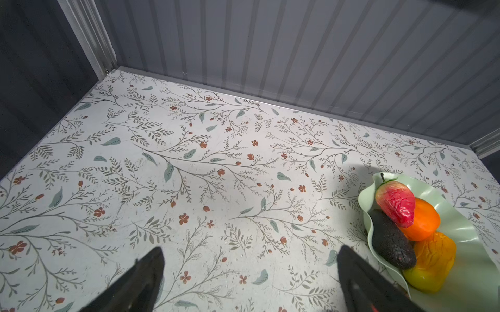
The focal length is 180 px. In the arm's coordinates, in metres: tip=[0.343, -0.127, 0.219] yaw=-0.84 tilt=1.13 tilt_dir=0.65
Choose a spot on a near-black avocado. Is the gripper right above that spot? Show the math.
Near-black avocado: at (389, 241)
Going straight down, the gripper lands at: (223, 285)
Offset right in the picture ~ 0.265 m
Offset up in the picture ~ 0.053 m
Picture right, in the arm's axes = (cos(yaw), sin(yaw)) = (cos(-0.84), sin(-0.84)) = (0.667, -0.745)
Picture up, in the arm's axes = (-sin(yaw), cos(yaw)) = (0.745, 0.667)
Move = offset right * picture right + offset up * picture up = 0.265 * (0.667, -0.745) + 0.053 * (0.745, 0.667) = (0.216, -0.162) m
Goal = tip + move = (0.343, -0.127) + (0.216, -0.162) = (0.559, -0.289) m
Length of the move = sqrt(0.216**2 + (-0.162)**2) = 0.270 m
Lined up (within 0.02 m)? 0.270 >= 0.02, so no
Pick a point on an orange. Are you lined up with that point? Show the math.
Orange: at (424, 226)
Going straight down, the gripper lands at: (223, 285)
Offset right in the picture ~ 0.332 m
Offset up in the picture ~ 0.074 m
Picture right, in the arm's axes = (cos(yaw), sin(yaw)) = (cos(-0.84), sin(-0.84)) = (0.667, -0.745)
Picture up, in the arm's axes = (-sin(yaw), cos(yaw)) = (0.745, 0.667)
Move = offset right * picture right + offset up * picture up = 0.332 * (0.667, -0.745) + 0.074 * (0.745, 0.667) = (0.277, -0.198) m
Goal = tip + move = (0.343, -0.127) + (0.277, -0.198) = (0.620, -0.325) m
Length of the move = sqrt(0.277**2 + (-0.198)**2) = 0.340 m
Lined up (within 0.02 m)? 0.340 >= 0.02, so no
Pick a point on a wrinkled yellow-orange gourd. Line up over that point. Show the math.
Wrinkled yellow-orange gourd: at (435, 249)
Going straight down, the gripper lands at: (223, 285)
Offset right in the picture ~ 0.350 m
Offset up in the picture ~ 0.045 m
Picture right, in the arm's axes = (cos(yaw), sin(yaw)) = (cos(-0.84), sin(-0.84)) = (0.667, -0.745)
Picture up, in the arm's axes = (-sin(yaw), cos(yaw)) = (0.745, 0.667)
Move = offset right * picture right + offset up * picture up = 0.350 * (0.667, -0.745) + 0.045 * (0.745, 0.667) = (0.267, -0.231) m
Goal = tip + move = (0.343, -0.127) + (0.267, -0.231) = (0.610, -0.358) m
Length of the move = sqrt(0.267**2 + (-0.231)**2) = 0.353 m
Lined up already (within 0.02 m)? 0.353 >= 0.02, so no
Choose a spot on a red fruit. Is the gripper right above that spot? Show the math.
Red fruit: at (394, 197)
Going straight down, the gripper lands at: (223, 285)
Offset right in the picture ~ 0.271 m
Offset up in the picture ~ 0.109 m
Picture right, in the arm's axes = (cos(yaw), sin(yaw)) = (cos(-0.84), sin(-0.84)) = (0.667, -0.745)
Picture up, in the arm's axes = (-sin(yaw), cos(yaw)) = (0.745, 0.667)
Move = offset right * picture right + offset up * picture up = 0.271 * (0.667, -0.745) + 0.109 * (0.745, 0.667) = (0.262, -0.129) m
Goal = tip + move = (0.343, -0.127) + (0.262, -0.129) = (0.605, -0.256) m
Length of the move = sqrt(0.262**2 + (-0.129)**2) = 0.292 m
Lined up (within 0.02 m)? 0.292 >= 0.02, so no
